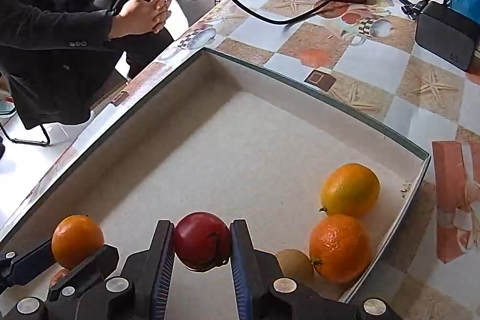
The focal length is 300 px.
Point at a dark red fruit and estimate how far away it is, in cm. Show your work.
Location: (201, 242)
Edge pixels: (202, 211), (202, 272)
Size in the image = 272 - 211 = 61 px
Actual size ≈ 2.4 cm
Depth = focal length · actual size / size in the image = 300 · 2.4 / 61 = 11.8 cm
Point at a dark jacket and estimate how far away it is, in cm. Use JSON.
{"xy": [35, 26], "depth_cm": 60.6}
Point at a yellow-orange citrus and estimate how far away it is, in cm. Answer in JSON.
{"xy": [350, 189], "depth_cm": 14.8}
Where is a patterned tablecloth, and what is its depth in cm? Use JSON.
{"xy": [439, 112], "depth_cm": 18.1}
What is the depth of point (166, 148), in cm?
24.3
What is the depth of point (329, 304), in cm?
7.2
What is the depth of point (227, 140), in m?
0.230
